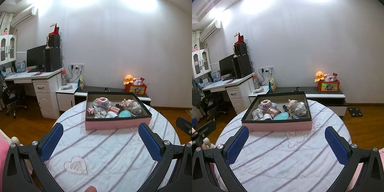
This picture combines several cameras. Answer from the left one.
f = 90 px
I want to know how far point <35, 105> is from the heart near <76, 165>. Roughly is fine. ~1.9 m
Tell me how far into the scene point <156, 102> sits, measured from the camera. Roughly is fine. ~1.6 m
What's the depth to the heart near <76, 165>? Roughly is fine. ~0.2 m
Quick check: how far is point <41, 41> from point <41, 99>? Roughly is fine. ~1.1 m
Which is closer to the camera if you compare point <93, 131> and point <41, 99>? point <93, 131>
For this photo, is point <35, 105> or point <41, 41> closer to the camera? point <41, 41>
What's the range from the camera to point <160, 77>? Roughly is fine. ~1.4 m
